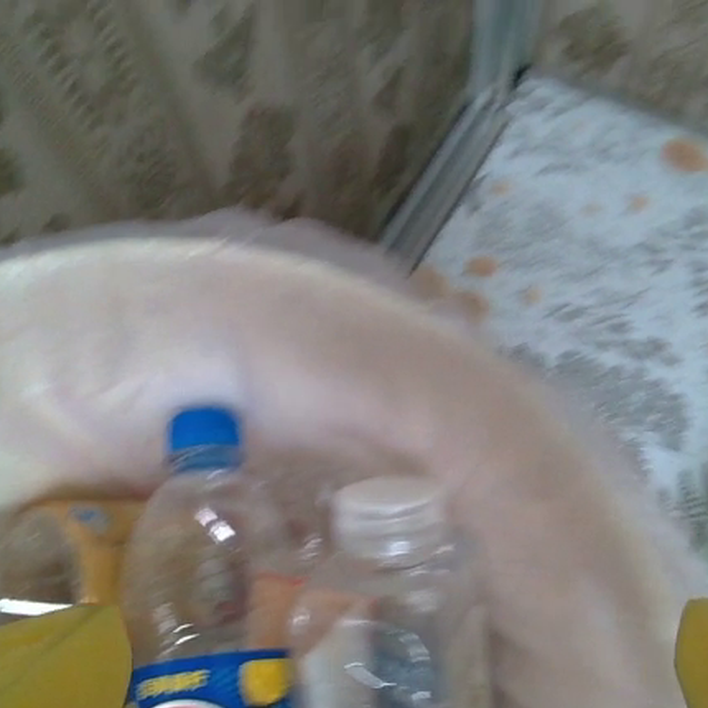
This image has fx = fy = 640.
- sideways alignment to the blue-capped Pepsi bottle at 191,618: left by 68 mm
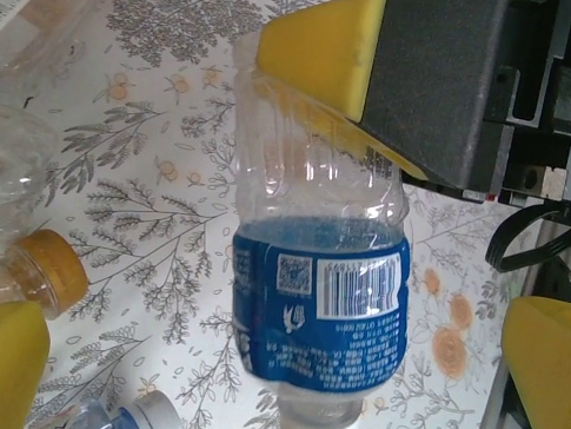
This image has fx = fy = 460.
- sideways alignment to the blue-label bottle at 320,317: right by 13 mm
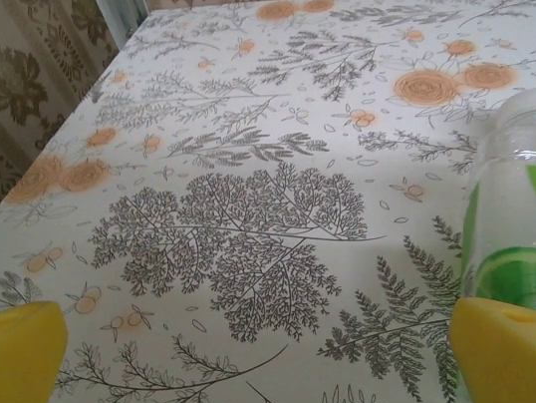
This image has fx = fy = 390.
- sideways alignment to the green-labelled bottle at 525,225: right by 88 mm
